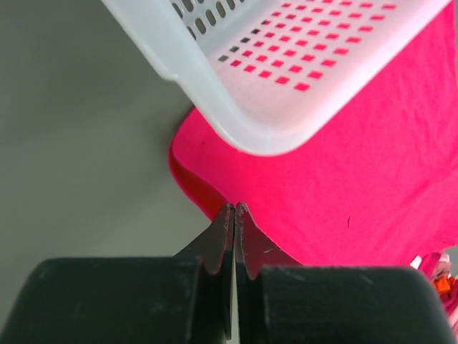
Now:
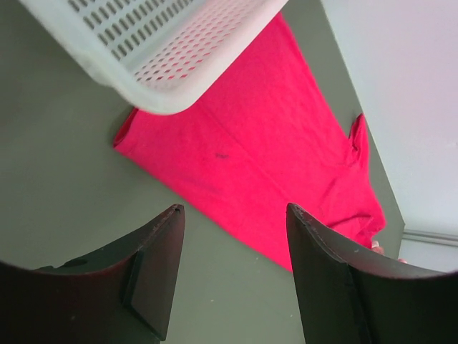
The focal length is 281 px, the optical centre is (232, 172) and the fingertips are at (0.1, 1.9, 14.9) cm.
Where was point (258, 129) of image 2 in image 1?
[362, 114]
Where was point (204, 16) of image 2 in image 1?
out of view
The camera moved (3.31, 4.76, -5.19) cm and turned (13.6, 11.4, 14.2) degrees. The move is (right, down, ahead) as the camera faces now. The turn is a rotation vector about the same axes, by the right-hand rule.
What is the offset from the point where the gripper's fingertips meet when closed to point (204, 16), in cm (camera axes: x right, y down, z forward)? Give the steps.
Same point in image 1: out of view, so can't triangulate
Depth by eye ~ 31.8 cm
Right of the camera ~ -3.3 cm
Down from the camera ~ -17.9 cm
Offset = (right, down, depth) - fingertips = (-3.3, -17.9, 31.8) - (0.1, 1.9, 14.9) = (-3.4, -19.8, 16.9) cm
Between the fingers? no
